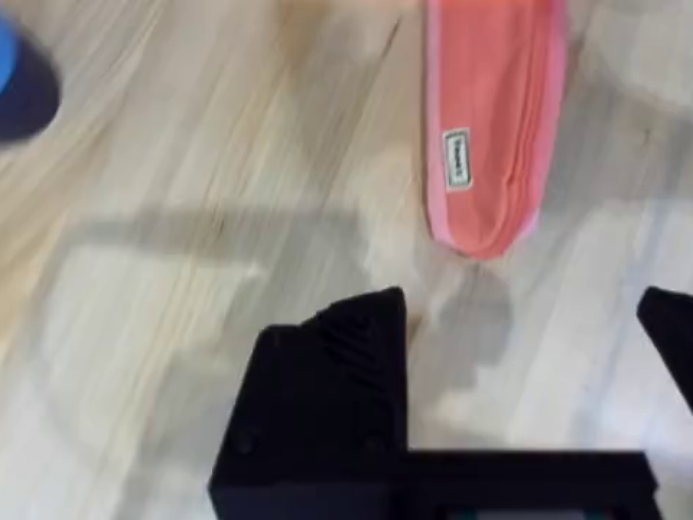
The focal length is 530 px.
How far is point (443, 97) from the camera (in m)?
0.334
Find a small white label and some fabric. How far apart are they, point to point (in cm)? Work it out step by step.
Small white label: at (458, 136), depth ≈ 32.4 cm
Fabric: at (497, 38), depth ≈ 32.6 cm
Offset across the image ≈ 6.6 cm
Depth offset = 32.6 − 32.4 = 0.2 cm
Distance = √(offset across the image² + depth offset²) = √(6.6² + 0.2²) = 6.6 cm
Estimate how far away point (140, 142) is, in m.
0.324
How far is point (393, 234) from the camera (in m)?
0.361
